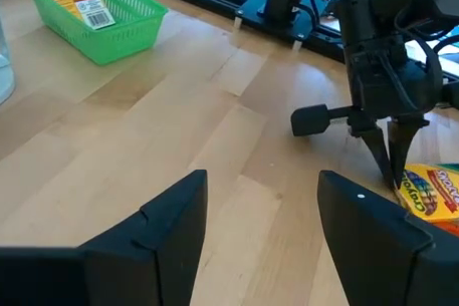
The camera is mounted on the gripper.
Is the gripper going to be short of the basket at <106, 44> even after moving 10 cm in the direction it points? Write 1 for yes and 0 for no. 1
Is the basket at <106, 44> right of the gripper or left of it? The side of the gripper that the basket at <106, 44> is on is the left.
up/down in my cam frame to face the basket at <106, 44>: In this camera frame, the fingers aim at the basket at <106, 44> once they move up.
